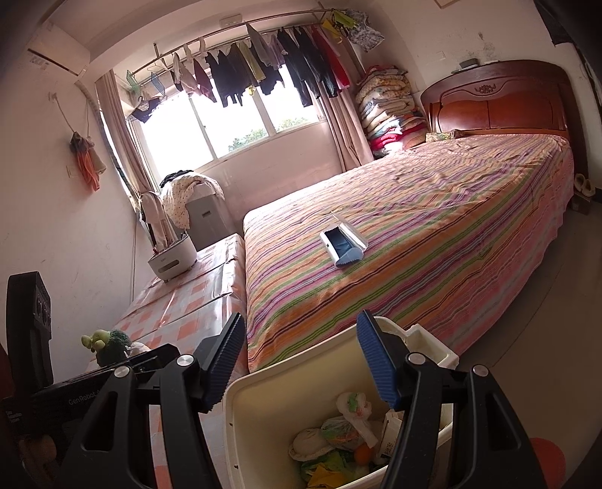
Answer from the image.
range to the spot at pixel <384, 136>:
2.23m
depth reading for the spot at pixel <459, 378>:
0.06m
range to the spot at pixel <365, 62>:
2.26m
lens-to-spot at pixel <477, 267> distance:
0.40m
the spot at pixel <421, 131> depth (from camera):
2.03m
